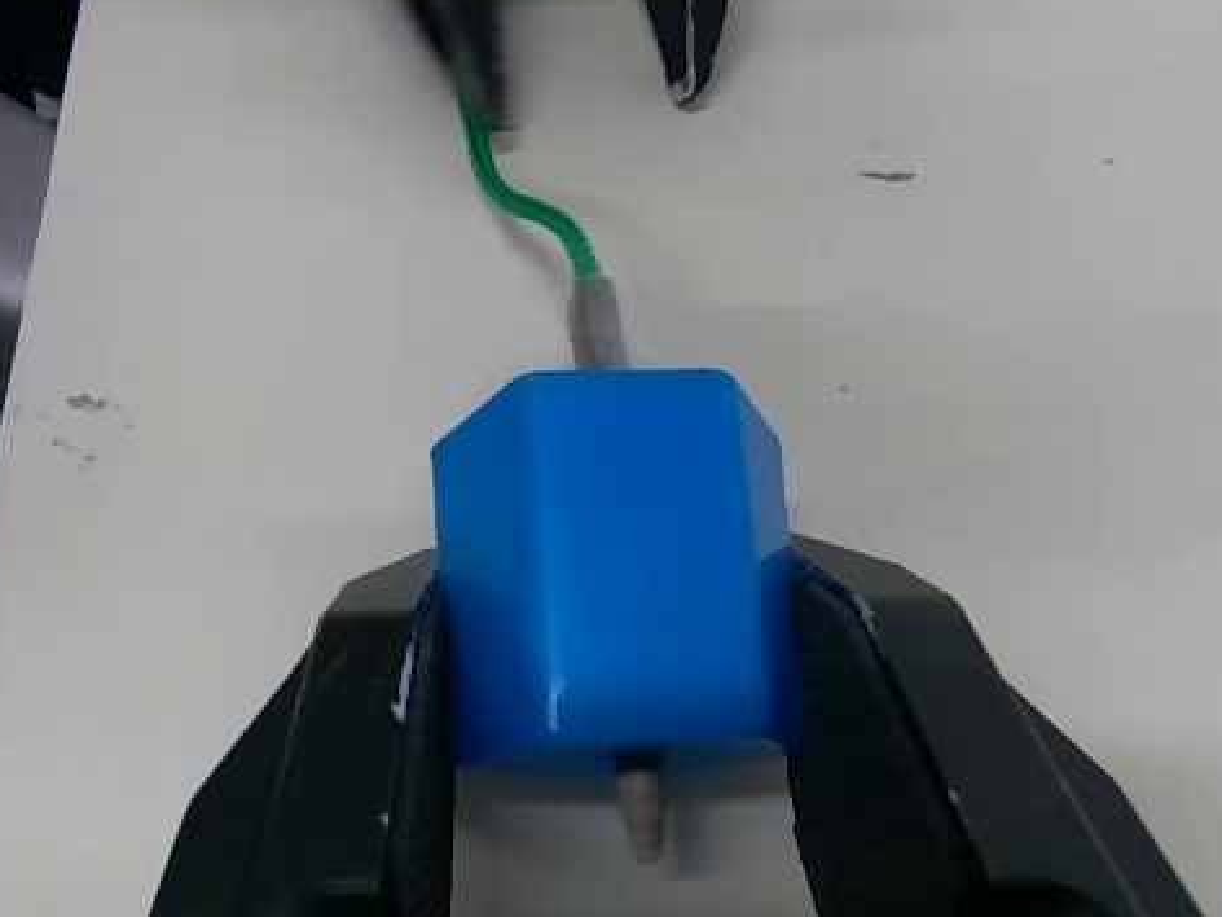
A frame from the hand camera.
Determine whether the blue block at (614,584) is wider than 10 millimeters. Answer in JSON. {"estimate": true}
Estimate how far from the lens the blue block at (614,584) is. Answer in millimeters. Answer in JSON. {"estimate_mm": 78}
